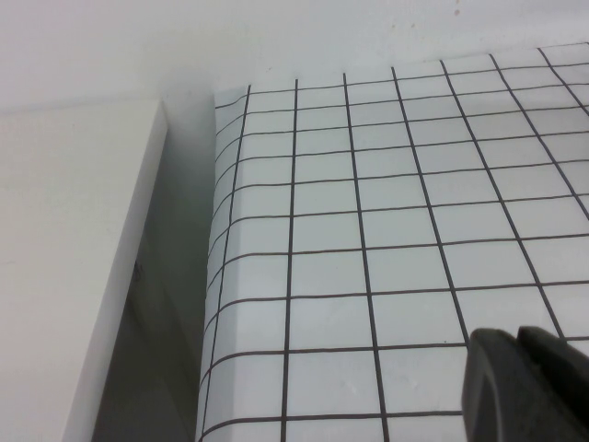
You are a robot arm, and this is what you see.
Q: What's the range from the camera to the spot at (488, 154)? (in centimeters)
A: 43.7 centimeters.
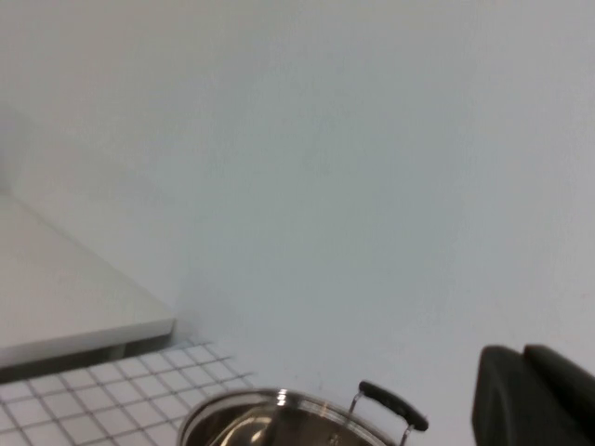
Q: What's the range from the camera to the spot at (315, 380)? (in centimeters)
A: 76.3 centimeters.
